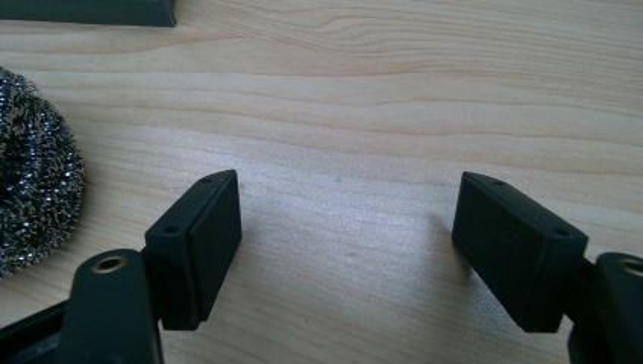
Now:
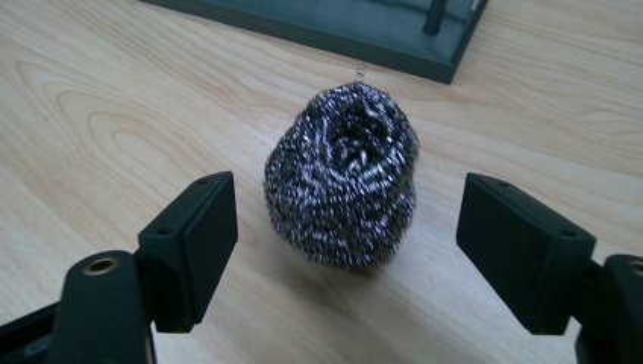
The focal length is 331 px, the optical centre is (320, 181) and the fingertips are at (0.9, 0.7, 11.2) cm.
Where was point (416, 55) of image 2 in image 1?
[122, 2]
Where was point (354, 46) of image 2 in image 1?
[47, 7]
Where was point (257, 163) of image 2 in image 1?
out of view
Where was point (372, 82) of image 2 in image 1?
[77, 44]
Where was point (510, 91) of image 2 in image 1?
[244, 19]
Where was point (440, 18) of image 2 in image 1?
out of view
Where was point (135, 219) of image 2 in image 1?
out of view
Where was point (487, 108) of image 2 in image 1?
[218, 42]
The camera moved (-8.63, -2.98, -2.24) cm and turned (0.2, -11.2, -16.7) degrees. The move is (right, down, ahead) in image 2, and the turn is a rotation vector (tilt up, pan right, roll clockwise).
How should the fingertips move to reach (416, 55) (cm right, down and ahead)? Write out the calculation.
Match in image 1: (122, 2)
Lens distortion: small
Without the rotation = (122, 2) rotated by (-0.2, 11.2, 16.7) degrees = (254, -20)
Disparity in x = 254 - 416 = -162 px
Pixels from centre = 254 - 320 = -66 px
Depth = (focal length · move right - pixels from centre · move ahead) / disparity = (331 · (-8.63) - (-66) · (-2.24)) / (-162) = (-2856.53 - 147.84) / (-162) = -3004.37 / (-162) = 18.5 cm
Right of the camera = (x - centre x) · depth / focal length = (416 - 320) · 18.5 / 331 = 5.4 cm
Down from the camera = (y - centre y) · depth / focal length = (55 - 181) · 18.5 / 331 = -7.0 cm
Offset = (right, down, depth) - fingertips = (5.4, -7.0, 18.5) - (0.9, 0.7, 11.2) = (4.5, -7.7, 7.3) cm
Would closing now pinch that exact spot? no
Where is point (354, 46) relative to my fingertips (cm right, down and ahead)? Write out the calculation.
Match in image 1: (47, 7)
Lens distortion: small
Without the rotation = (47, 7) rotated by (-0.2, 11.2, 16.7) degrees = (193, -27)
Disparity in x = 193 - 354 = -161 px
Pixels from centre = 193 - 320 = -127 px
Depth = (focal length · move right - pixels from centre · move ahead) / disparity = (331 · (-8.63) - (-127) · (-2.24)) / (-161) = (-2856.53 - 284.48) / (-161) = -3141.01 / (-161) = 19.5 cm
Right of the camera = (x - centre x) · depth / focal length = (354 - 320) · 19.5 / 331 = 2.0 cm
Down from the camera = (y - centre y) · depth / focal length = (46 - 181) · 19.5 / 331 = -8.0 cm
Offset = (right, down, depth) - fingertips = (2.0, -8.0, 19.5) - (0.9, 0.7, 11.2) = (1.1, -8.7, 8.3) cm
Would closing now pinch that exact spot? no
